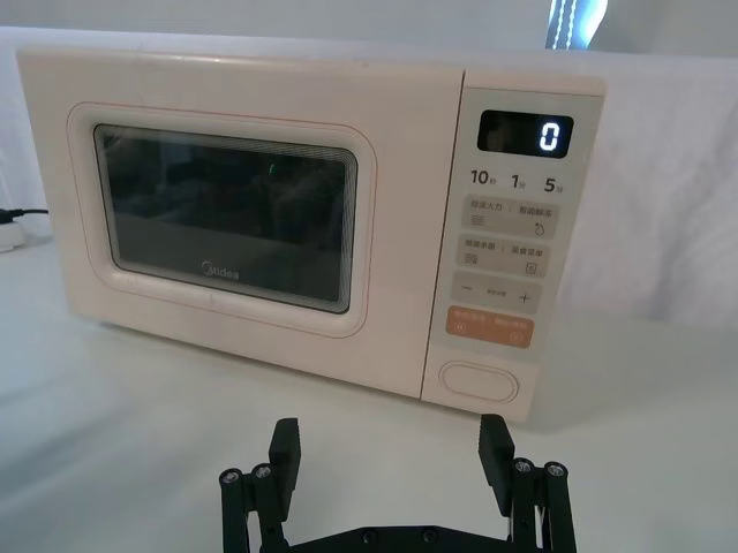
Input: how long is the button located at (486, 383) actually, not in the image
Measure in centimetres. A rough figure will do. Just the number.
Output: 6
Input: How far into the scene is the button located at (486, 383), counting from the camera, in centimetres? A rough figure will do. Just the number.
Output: 33
